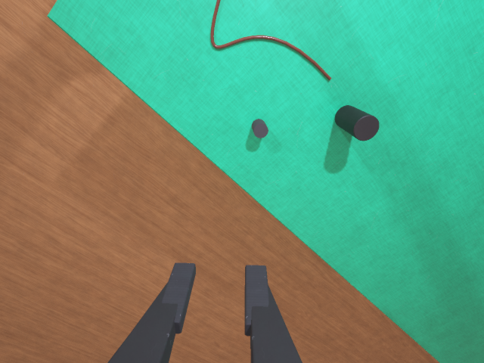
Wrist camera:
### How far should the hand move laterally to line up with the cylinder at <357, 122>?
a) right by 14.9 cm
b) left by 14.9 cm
a

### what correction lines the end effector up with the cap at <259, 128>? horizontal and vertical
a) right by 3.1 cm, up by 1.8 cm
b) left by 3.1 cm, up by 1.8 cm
a

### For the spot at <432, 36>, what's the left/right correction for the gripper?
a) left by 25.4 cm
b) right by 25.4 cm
b

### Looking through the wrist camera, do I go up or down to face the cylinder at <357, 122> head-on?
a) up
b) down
a

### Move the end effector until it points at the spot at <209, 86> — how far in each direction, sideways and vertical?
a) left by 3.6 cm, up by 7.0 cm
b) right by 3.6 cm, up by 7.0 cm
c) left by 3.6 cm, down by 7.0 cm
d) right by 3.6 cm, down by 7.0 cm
a

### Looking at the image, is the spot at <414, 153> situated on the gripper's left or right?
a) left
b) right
b

